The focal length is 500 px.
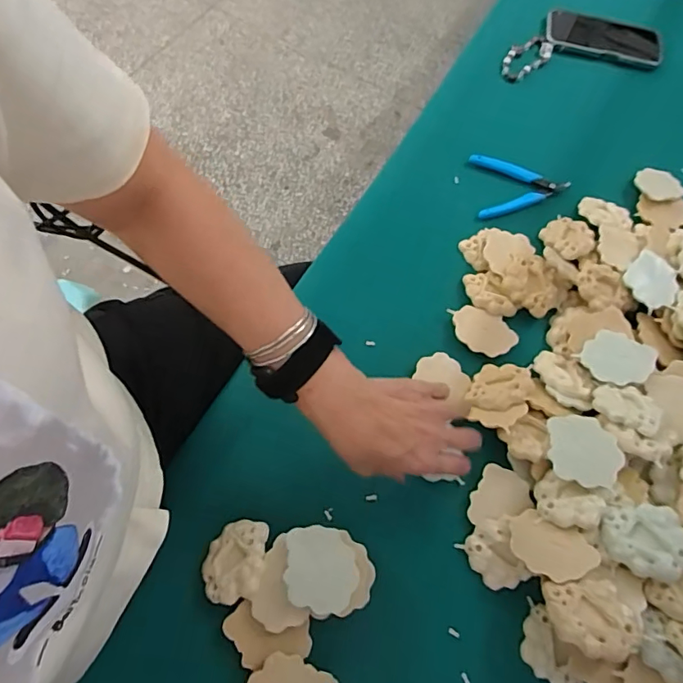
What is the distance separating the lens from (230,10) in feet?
5.767

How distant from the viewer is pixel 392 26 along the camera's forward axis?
1.819 metres

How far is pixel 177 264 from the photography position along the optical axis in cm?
32.9

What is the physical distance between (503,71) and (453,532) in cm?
61.8

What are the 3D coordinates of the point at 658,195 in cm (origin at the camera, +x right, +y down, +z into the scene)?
(38.6, -17.8, 60.8)

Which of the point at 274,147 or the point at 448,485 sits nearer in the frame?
the point at 448,485

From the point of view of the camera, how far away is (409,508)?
1.488 feet

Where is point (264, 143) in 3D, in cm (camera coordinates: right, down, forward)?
(-24.0, -61.2, 154.5)

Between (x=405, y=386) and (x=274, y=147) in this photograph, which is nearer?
(x=405, y=386)

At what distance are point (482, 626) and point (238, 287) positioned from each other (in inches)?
13.61

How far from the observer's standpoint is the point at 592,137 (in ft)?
2.228

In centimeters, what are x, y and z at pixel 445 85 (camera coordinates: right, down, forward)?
(14.4, -35.5, 69.2)

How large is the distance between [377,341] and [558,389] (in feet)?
0.593

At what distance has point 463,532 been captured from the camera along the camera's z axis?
44.8 cm

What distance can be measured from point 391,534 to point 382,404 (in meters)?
0.144

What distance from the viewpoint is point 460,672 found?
40.5 centimetres

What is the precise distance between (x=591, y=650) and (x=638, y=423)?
0.610 feet

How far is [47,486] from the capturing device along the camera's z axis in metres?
0.192

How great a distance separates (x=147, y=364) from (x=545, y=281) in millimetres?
415

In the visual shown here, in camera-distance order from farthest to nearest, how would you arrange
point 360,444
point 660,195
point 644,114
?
point 644,114
point 660,195
point 360,444

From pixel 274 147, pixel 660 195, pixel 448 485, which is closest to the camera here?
pixel 448 485

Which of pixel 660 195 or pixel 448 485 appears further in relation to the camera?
pixel 660 195

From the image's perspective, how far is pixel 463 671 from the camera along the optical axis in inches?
15.98
